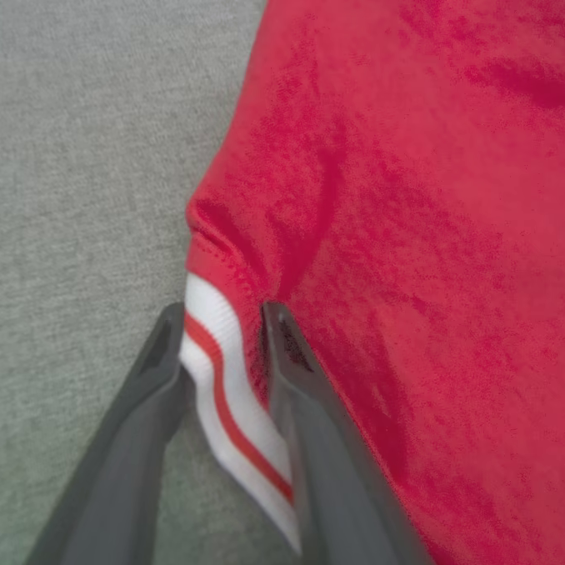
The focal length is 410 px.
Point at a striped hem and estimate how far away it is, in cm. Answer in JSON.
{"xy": [238, 416], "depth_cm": 8.6}
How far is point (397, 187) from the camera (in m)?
0.111
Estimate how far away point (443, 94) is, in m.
0.128
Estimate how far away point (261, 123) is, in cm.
11.4
